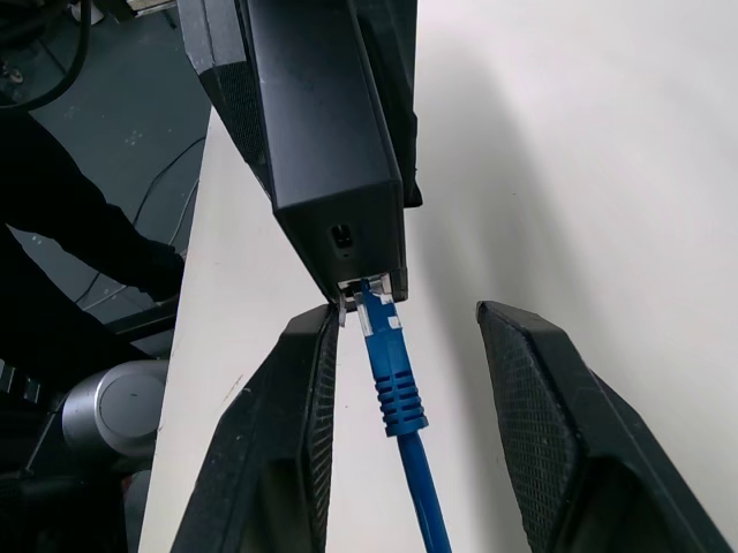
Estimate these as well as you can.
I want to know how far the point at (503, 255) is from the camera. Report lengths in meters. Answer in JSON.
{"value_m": 0.203}
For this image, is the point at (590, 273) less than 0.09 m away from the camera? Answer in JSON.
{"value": false}
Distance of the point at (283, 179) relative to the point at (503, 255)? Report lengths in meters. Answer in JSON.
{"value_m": 0.152}
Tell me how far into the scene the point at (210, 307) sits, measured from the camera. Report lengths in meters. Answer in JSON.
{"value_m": 0.241}
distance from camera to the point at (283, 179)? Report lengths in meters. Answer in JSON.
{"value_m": 0.071}
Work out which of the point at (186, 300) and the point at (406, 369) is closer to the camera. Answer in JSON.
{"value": "point at (406, 369)"}
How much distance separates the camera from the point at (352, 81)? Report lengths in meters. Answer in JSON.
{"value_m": 0.074}
